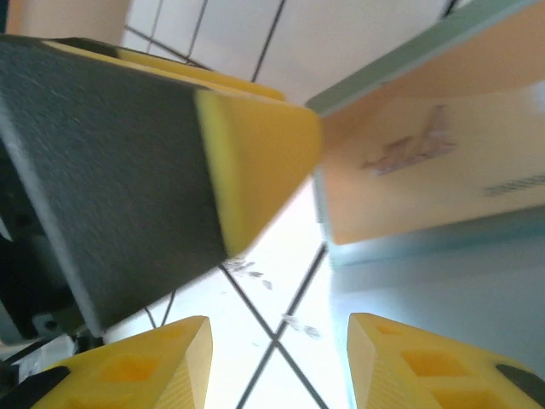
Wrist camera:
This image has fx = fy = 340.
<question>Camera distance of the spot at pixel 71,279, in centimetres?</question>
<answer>About 6.5 cm from the camera.</answer>
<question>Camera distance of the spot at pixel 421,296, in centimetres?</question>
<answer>About 11.1 cm from the camera.</answer>
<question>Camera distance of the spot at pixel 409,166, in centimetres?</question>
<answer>About 11.4 cm from the camera.</answer>
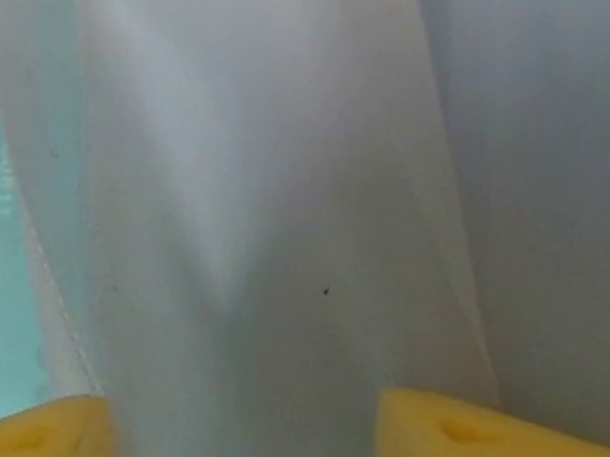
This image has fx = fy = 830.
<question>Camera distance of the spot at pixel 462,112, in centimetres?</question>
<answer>About 10.2 cm from the camera.</answer>
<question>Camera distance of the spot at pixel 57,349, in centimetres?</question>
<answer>About 12.4 cm from the camera.</answer>
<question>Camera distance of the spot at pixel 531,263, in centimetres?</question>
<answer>About 10.0 cm from the camera.</answer>
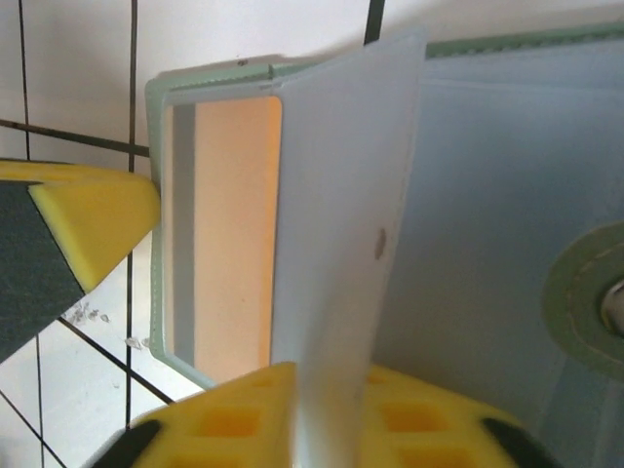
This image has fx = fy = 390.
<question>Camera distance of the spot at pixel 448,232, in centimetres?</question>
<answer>About 8.2 cm from the camera.</answer>
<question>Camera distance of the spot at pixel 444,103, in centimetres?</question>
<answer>About 8.2 cm from the camera.</answer>
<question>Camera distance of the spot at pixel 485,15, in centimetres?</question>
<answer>About 7.7 cm from the camera.</answer>
